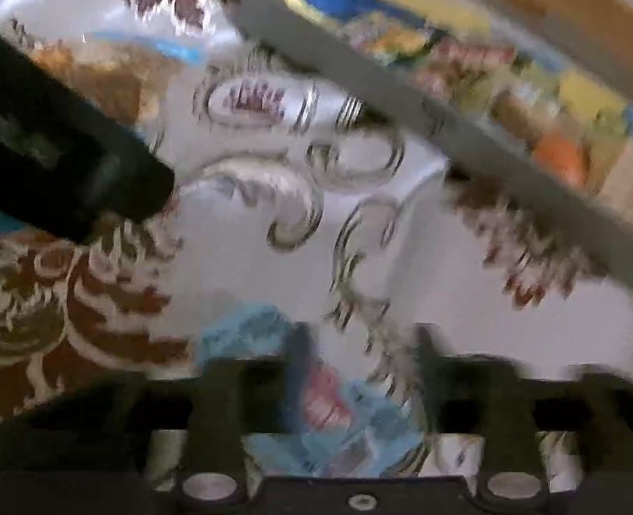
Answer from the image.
the spot at pixel (x=421, y=490) z-depth: 6 cm
the spot at pixel (x=502, y=74) z-depth: 37 cm
the spot at pixel (x=354, y=195) z-depth: 28 cm
the spot at pixel (x=369, y=273) z-depth: 27 cm
the spot at pixel (x=497, y=211) z-depth: 29 cm
the spot at pixel (x=180, y=222) z-depth: 26 cm
the spot at pixel (x=249, y=151) depth from viewpoint: 28 cm
real distance the spot at pixel (x=249, y=151) to the spot at pixel (x=180, y=222): 5 cm
